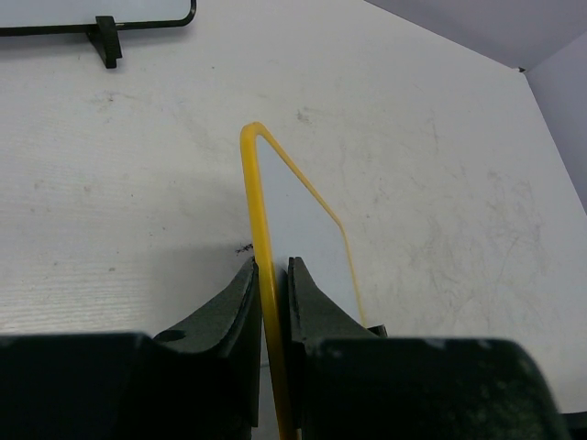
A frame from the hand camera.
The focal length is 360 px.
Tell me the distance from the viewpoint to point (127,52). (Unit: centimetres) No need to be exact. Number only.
32
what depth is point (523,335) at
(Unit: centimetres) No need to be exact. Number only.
45
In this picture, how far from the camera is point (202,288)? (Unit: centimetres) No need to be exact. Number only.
28
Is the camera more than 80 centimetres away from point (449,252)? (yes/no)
no
